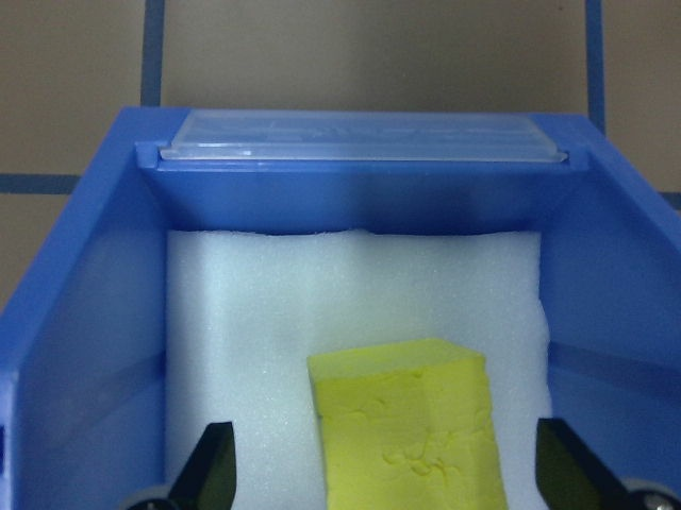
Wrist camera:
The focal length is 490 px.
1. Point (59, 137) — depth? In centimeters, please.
22.9 centimeters
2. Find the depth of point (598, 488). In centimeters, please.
10.8 centimeters
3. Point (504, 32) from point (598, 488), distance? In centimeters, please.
21.7 centimeters
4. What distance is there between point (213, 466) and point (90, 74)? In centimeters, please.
19.7 centimeters
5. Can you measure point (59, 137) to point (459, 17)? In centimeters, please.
20.1 centimeters
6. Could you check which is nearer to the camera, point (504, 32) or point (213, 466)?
Point (213, 466)
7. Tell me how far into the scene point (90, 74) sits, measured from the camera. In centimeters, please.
23.1 centimeters
